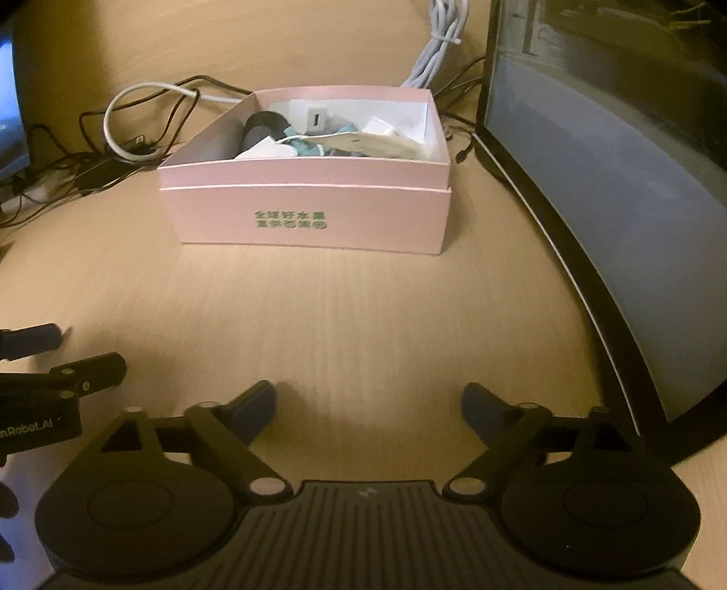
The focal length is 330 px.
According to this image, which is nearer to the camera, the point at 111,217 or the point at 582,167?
the point at 582,167

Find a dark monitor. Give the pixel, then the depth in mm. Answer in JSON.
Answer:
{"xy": [614, 182], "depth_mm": 139}

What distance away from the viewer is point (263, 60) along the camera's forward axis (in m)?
0.32

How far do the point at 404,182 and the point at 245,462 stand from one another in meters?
0.17

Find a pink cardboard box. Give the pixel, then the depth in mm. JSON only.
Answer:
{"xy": [309, 223], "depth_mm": 215}

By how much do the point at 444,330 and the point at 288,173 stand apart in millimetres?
131

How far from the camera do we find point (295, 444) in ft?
0.48

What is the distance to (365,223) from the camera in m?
0.21

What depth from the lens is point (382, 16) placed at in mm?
284

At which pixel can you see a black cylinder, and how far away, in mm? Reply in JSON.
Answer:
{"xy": [264, 125], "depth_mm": 290}

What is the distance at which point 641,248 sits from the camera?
0.12m

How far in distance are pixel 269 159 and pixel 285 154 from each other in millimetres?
72

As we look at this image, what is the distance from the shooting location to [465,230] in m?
0.25

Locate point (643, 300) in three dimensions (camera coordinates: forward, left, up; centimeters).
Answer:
(12.4, -13.4, 0.3)

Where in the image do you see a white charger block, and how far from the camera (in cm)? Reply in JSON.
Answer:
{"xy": [314, 119], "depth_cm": 30.3}

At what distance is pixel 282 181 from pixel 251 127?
156mm

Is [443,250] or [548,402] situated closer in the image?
[548,402]

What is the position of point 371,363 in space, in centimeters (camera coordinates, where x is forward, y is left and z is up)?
(17.4, -0.2, -2.9)

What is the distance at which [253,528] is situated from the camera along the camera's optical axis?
0.04 metres

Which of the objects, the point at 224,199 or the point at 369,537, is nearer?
the point at 369,537

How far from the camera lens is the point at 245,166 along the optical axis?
186 mm
